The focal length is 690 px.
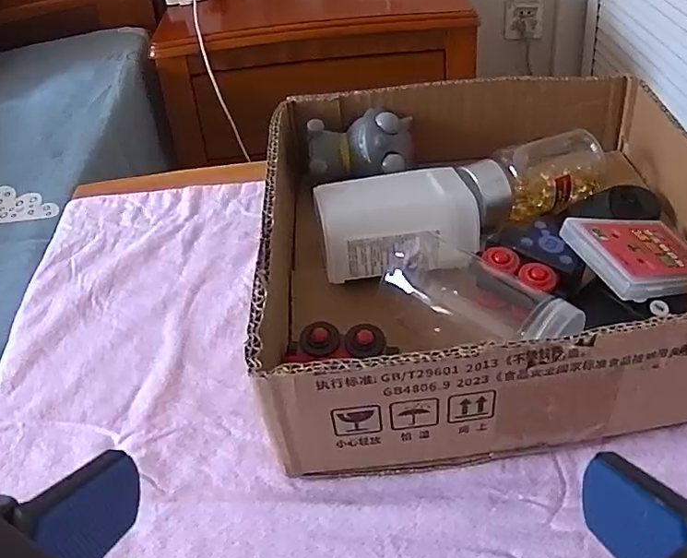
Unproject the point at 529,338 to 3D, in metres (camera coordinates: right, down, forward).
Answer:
(0.079, 0.025, 0.283)

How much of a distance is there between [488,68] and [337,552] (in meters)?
1.310

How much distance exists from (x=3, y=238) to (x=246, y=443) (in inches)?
17.63

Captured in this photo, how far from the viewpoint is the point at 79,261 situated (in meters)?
0.457

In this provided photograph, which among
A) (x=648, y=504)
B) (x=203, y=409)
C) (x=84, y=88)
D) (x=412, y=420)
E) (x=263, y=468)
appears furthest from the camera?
(x=84, y=88)

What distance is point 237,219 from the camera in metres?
0.472

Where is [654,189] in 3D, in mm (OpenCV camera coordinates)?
(211, -62, 433)

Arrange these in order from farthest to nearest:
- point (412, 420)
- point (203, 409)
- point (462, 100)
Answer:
point (462, 100) → point (203, 409) → point (412, 420)

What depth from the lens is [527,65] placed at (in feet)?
4.657

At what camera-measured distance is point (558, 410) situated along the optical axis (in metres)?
0.288

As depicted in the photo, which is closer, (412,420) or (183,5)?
(412,420)

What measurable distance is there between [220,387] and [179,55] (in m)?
0.705

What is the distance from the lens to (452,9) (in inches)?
36.99

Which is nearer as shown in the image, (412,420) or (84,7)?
(412,420)

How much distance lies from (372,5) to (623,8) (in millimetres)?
519

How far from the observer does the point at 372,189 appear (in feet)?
1.246

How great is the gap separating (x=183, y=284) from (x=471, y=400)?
219 mm

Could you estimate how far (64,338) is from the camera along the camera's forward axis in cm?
40.0

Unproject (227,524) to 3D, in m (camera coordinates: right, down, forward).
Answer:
(-0.054, 0.112, 0.299)

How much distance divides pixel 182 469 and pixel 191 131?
785mm

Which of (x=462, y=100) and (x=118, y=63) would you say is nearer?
(x=462, y=100)

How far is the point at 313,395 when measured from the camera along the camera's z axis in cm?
27.0

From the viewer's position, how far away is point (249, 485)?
31.4 cm
